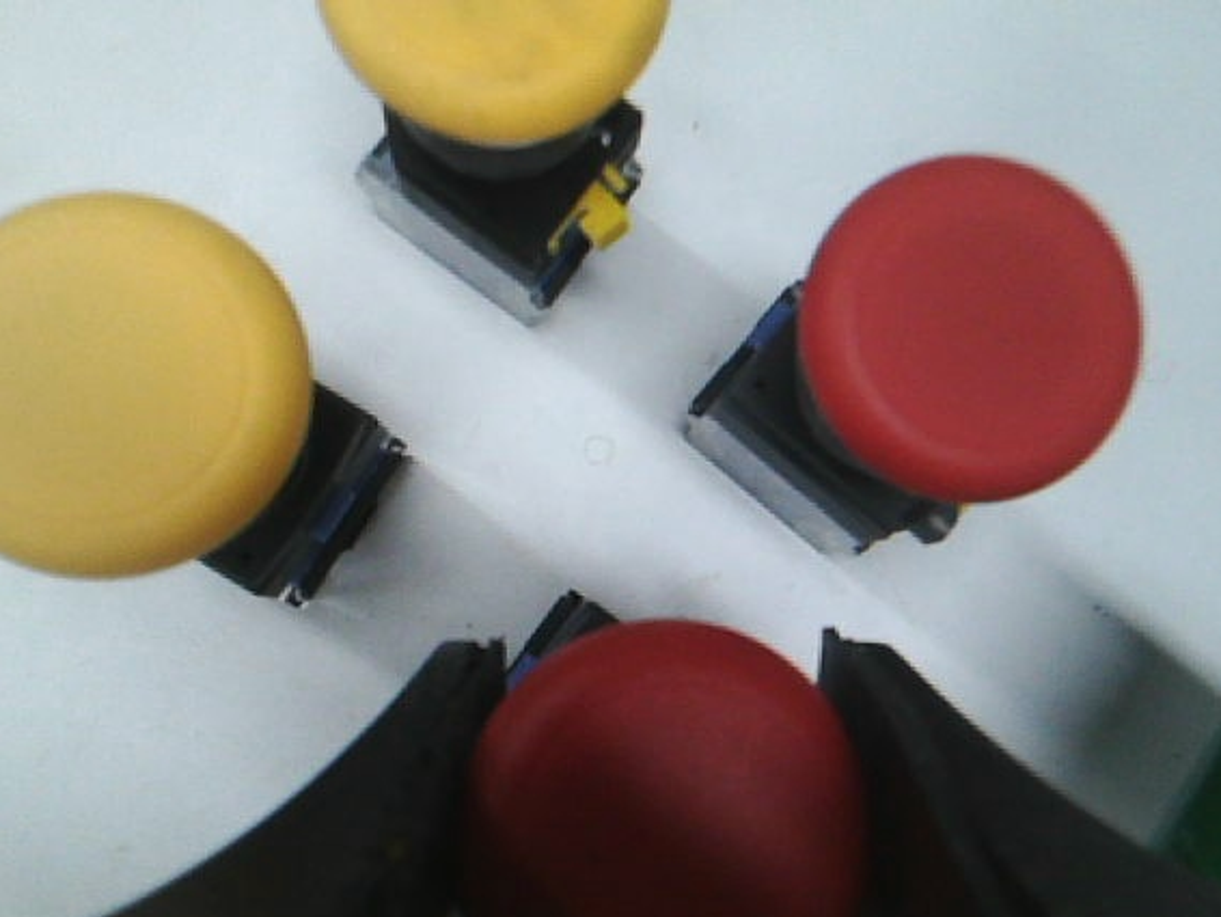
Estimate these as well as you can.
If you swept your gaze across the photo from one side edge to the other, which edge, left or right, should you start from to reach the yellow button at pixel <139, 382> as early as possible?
Left.

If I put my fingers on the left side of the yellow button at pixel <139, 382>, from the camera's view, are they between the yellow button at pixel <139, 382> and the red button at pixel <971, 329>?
No.

